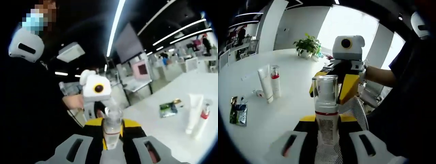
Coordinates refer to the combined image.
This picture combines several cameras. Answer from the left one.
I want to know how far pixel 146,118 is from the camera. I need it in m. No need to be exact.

0.40 m

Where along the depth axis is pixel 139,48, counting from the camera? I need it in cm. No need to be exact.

58 cm

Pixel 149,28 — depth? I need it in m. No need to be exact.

2.34 m

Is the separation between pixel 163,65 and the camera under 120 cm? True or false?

False

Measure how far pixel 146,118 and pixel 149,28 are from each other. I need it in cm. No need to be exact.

386 cm

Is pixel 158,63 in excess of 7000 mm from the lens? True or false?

False

